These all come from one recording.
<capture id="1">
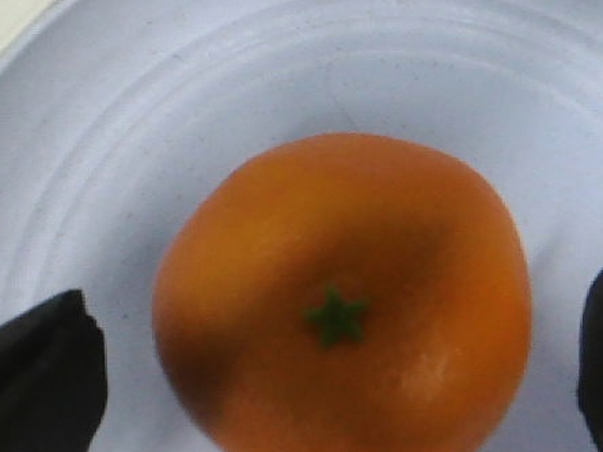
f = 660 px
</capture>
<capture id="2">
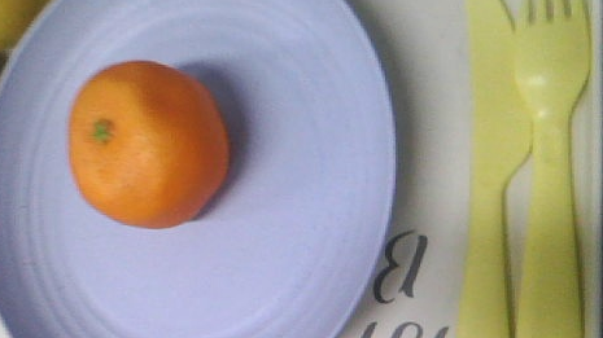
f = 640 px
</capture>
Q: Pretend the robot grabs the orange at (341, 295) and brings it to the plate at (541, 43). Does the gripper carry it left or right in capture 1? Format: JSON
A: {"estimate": "right"}
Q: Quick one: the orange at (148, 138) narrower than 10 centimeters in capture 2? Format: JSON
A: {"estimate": true}
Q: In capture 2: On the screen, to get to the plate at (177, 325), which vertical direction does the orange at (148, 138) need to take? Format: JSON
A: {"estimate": "down"}
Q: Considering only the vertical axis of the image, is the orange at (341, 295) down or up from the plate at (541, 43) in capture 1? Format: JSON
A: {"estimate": "down"}
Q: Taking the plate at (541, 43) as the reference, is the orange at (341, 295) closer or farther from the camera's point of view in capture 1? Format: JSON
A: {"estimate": "closer"}
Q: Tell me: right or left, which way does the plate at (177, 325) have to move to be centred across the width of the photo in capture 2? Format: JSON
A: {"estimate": "right"}
